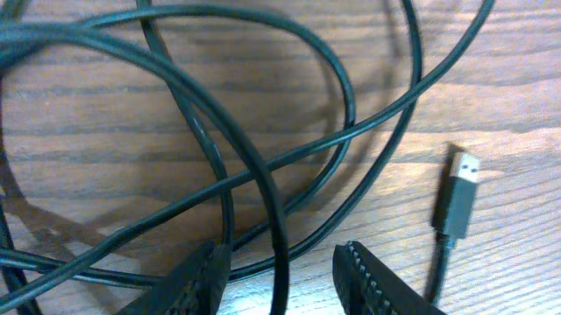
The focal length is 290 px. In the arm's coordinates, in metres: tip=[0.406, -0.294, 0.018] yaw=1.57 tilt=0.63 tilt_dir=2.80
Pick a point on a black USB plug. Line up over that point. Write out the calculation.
Black USB plug: pixel (454, 205)
Where the gripper would land: (266, 245)
Error right in the image ≈ 0.087 m
Error up in the image ≈ 0.017 m
Image right, in the arm's axes = (cos(yaw), sin(yaw)) = (cos(1.57), sin(1.57)) = (0.001, 1.000)
Image up, in the arm's axes = (-sin(yaw), cos(yaw)) = (-1.000, 0.001)
Move = error right · image right + error up · image up = 0.087 · (0.001, 1.000) + 0.017 · (-1.000, 0.001) = (-0.017, 0.087) m
New position = tip + move = (0.406, -0.294) + (-0.017, 0.087) = (0.389, -0.207) m
Distance to move = √((-0.017)² + 0.087²) = 0.089 m
Lined up already (within 0.02 m)? 0.089 ≥ 0.02, so no
